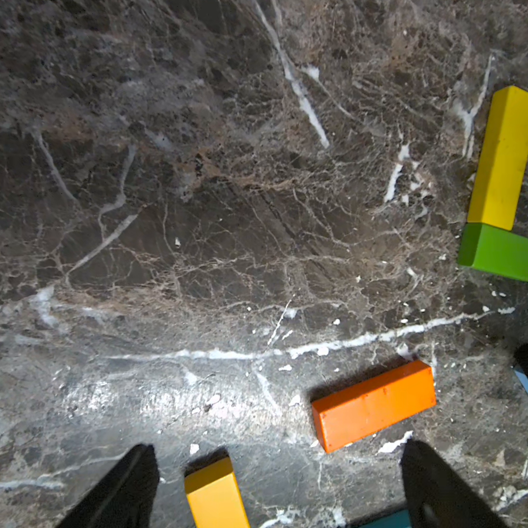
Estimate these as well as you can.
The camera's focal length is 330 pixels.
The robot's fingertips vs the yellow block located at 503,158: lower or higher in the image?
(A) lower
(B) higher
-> A
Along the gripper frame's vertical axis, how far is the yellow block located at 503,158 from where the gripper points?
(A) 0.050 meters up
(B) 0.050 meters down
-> A
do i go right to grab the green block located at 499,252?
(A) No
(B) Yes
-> B
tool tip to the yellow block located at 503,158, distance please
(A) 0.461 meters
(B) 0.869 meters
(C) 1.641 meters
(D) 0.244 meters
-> D
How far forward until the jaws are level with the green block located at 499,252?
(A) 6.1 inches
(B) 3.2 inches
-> A
